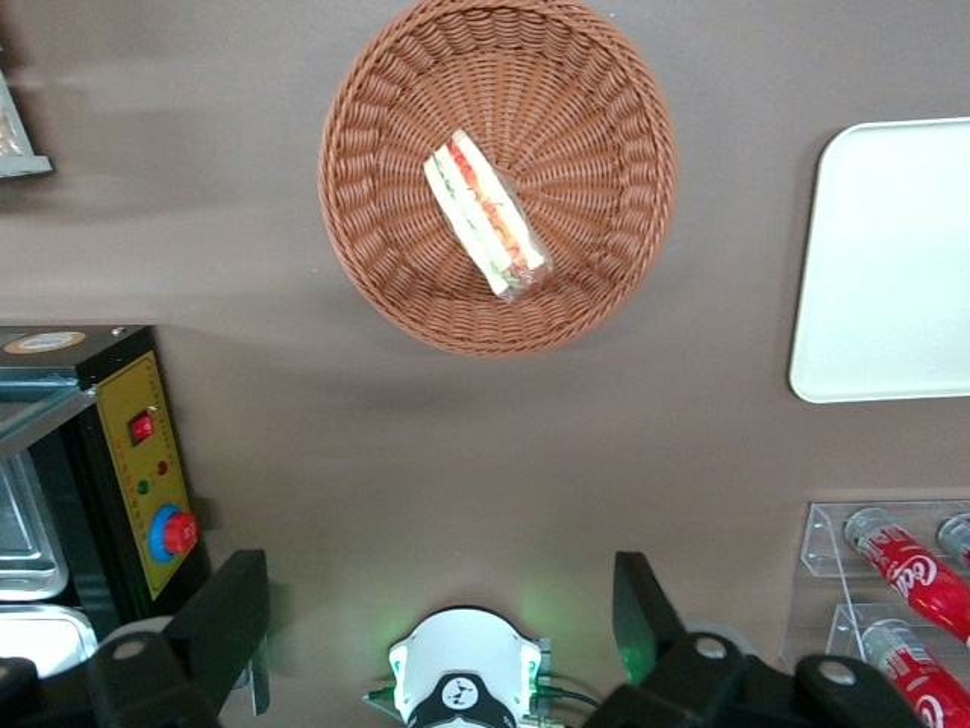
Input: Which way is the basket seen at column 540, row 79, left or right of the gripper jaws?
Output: Right, judging by the image.
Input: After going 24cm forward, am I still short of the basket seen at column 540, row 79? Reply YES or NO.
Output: YES
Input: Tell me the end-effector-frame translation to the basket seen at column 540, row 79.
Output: Move the gripper 5.7cm right, 23.8cm up and 36.8cm forward.
